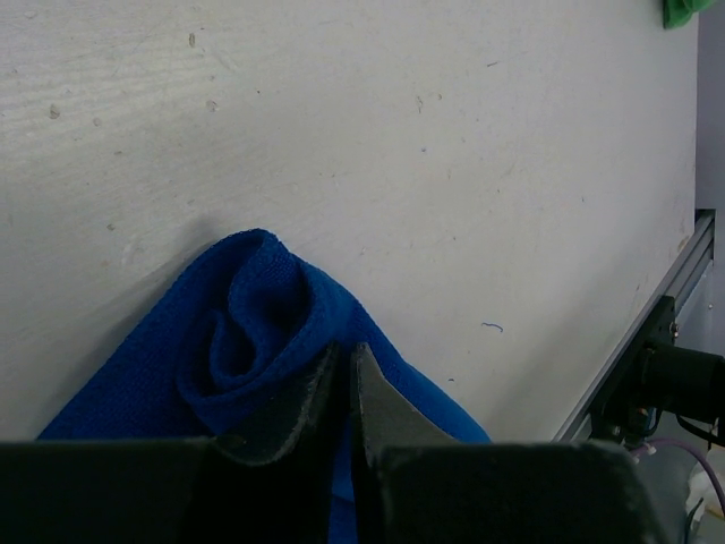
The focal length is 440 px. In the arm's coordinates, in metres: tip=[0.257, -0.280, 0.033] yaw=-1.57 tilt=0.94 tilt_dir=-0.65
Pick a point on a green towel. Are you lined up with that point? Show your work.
Green towel: at (677, 19)
Where the gripper would land, going straight down: (301, 331)
Gap right in the image ≈ 0.390 m
Gap up in the image ≈ 0.216 m
Image right, in the arm's axes = (cos(yaw), sin(yaw)) = (cos(-1.57), sin(-1.57)) = (0.001, -1.000)
Image up, in the arm's axes = (-sin(yaw), cos(yaw)) = (1.000, 0.001)
Move = gap right · image right + gap up · image up = 0.390 · (0.001, -1.000) + 0.216 · (1.000, 0.001) = (0.216, -0.390) m
Goal = tip + move = (0.257, -0.280) + (0.216, -0.390) = (0.473, -0.670) m
Distance to move = √(0.216² + (-0.390)²) = 0.446 m
Lined up (within 0.02 m)? 0.446 ≥ 0.02, so no
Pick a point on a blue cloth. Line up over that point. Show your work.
Blue cloth: at (250, 312)
Where the gripper would land, going straight down: (301, 331)
Gap right in the image ≈ -0.031 m
Gap up in the image ≈ 0.016 m
Image right, in the arm's axes = (cos(yaw), sin(yaw)) = (cos(-1.57), sin(-1.57)) = (0.001, -1.000)
Image up, in the arm's axes = (-sin(yaw), cos(yaw)) = (1.000, 0.001)
Move = gap right · image right + gap up · image up = -0.031 · (0.001, -1.000) + 0.016 · (1.000, 0.001) = (0.016, 0.031) m
Goal = tip + move = (0.257, -0.280) + (0.016, 0.031) = (0.273, -0.249) m
Distance to move = √(0.016² + 0.031²) = 0.035 m
Lined up before moving (within 0.02 m)? 0.035 ≥ 0.02, so no
